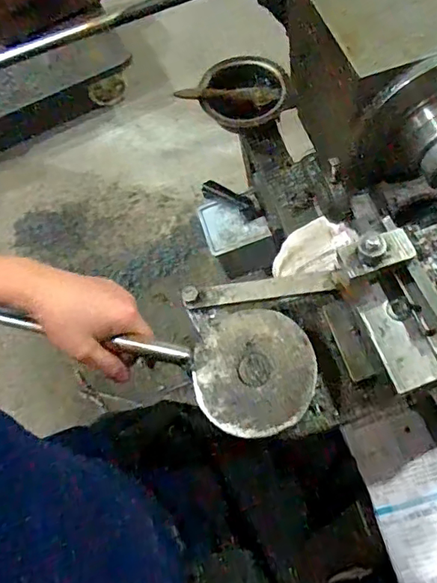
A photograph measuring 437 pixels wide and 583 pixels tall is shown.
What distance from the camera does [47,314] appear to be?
0.435 metres

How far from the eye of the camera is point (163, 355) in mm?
451

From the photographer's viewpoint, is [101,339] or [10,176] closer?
[101,339]

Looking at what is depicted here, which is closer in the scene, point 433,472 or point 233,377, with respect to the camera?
point 233,377

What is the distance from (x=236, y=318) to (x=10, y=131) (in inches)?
59.76

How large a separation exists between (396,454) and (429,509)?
0.167 feet

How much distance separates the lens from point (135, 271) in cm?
148.0

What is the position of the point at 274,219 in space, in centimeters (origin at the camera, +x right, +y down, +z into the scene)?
(8.0, -10.7, 68.7)

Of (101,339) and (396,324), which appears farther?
(101,339)

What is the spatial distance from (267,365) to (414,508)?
8.70 inches

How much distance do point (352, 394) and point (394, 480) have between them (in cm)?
15.3

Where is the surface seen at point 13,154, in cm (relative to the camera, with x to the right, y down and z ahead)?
(-70.7, -48.9, 169.8)

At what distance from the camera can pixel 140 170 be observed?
1.662 metres

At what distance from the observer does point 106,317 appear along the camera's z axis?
1.475 ft

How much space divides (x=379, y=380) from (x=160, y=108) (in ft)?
4.948

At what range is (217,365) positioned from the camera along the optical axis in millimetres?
426

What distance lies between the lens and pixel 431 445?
50.1 centimetres

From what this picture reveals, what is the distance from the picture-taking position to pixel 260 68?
0.692 metres

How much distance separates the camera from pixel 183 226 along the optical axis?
151.5 cm

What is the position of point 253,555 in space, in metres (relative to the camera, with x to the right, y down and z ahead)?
(0.037, 0.243, 0.532)

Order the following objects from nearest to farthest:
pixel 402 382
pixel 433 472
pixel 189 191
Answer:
pixel 402 382 → pixel 433 472 → pixel 189 191

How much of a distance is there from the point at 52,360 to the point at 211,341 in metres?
1.062

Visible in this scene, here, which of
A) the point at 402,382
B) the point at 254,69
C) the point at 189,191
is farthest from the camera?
the point at 189,191
